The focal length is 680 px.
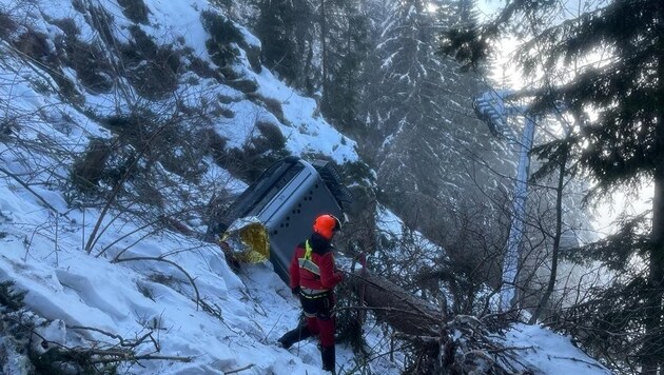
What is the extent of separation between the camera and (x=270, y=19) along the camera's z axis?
22484 millimetres

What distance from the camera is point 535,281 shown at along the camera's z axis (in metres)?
8.80

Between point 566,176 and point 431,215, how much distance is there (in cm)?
532

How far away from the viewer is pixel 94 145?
7.41 metres

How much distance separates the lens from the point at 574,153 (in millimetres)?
8172

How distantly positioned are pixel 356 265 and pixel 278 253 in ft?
3.28

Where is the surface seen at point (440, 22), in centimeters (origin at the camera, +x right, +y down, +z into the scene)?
(469, -717, 2959)

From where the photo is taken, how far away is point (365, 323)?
7.48 meters

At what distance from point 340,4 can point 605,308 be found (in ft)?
64.9

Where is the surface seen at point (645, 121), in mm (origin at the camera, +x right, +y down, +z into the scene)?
(3616, -760, 7855)

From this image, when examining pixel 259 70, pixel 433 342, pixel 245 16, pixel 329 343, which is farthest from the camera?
pixel 245 16

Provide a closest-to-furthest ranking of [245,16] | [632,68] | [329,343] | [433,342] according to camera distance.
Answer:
[433,342] < [329,343] < [632,68] < [245,16]

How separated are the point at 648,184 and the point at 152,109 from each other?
6.02m

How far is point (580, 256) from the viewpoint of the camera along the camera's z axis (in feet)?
29.5

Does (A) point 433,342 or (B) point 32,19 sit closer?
(A) point 433,342

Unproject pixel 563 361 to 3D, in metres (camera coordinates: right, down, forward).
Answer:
(1.62, 1.22, 4.78)

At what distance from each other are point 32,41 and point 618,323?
21.1 ft

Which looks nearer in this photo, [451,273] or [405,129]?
[451,273]

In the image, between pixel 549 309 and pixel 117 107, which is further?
pixel 549 309

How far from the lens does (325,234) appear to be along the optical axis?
6.40m

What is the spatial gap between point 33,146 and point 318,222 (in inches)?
101

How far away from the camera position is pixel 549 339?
5070 mm

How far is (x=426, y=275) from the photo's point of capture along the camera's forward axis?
7.95m
